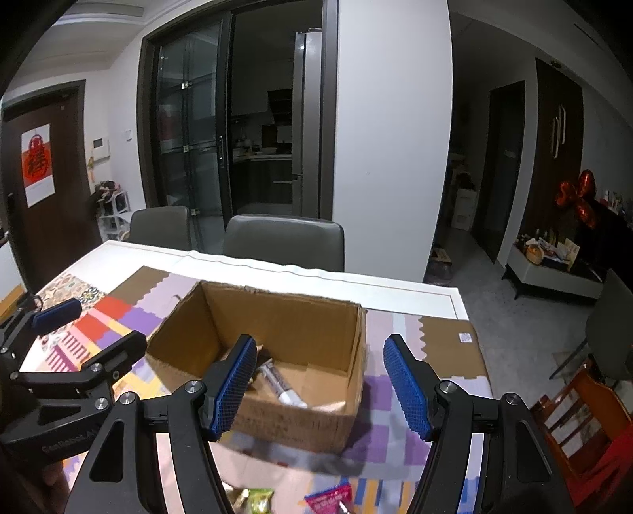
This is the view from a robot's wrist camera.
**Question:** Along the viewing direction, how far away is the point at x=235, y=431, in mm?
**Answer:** approx. 274 mm

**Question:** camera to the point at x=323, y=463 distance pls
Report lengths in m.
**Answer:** approx. 0.244 m

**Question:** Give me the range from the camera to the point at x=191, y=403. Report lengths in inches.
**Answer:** approx. 2.5 in

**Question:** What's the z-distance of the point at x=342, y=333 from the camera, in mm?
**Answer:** approx. 319 mm

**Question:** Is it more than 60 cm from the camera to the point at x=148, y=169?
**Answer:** yes

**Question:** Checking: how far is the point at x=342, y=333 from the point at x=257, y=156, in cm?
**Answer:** approx. 347.6 cm

